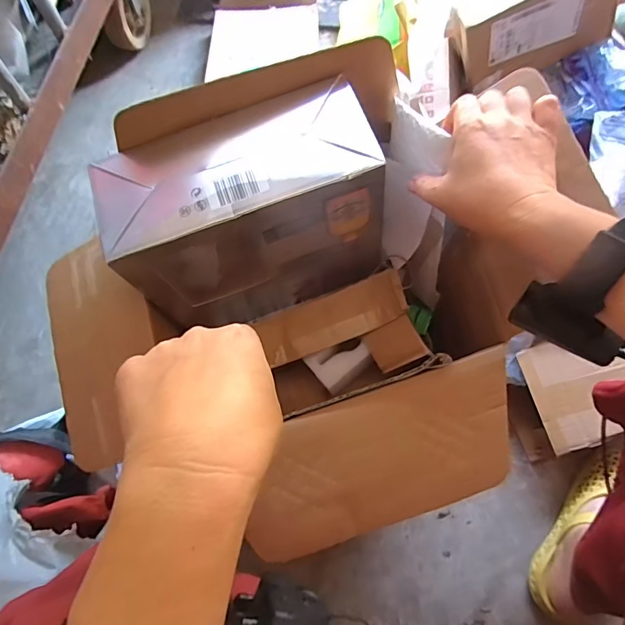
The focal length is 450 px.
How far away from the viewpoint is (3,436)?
55.5cm

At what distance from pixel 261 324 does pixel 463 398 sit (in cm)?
22.0

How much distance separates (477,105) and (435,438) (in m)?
0.274

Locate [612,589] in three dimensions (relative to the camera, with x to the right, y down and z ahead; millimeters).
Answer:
(302, 279, 450)

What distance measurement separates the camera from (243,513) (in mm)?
170

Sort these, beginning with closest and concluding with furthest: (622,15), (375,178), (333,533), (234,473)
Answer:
(234,473) → (375,178) → (333,533) → (622,15)

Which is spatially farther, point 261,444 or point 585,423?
point 585,423

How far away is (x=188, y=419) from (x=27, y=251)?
2.417 ft

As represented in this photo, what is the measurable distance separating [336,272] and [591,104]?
0.512 metres

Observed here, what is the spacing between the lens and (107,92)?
881 millimetres

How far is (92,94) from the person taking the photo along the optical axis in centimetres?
87.8

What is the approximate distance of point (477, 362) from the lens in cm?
38.9

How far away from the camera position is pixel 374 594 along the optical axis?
582 millimetres

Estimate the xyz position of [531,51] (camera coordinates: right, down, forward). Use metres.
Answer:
(0.327, -0.390, 0.666)

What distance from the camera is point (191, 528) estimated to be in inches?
6.24

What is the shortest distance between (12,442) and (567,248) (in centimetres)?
63.4

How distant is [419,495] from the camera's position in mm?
380

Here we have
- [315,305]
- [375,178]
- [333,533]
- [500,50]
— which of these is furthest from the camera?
[500,50]

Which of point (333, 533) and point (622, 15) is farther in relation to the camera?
point (622, 15)

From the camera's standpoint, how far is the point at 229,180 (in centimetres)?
33.8

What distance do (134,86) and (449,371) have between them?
0.850 metres

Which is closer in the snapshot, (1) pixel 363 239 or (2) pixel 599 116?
(1) pixel 363 239

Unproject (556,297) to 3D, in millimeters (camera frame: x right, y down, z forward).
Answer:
(162, -10, 295)
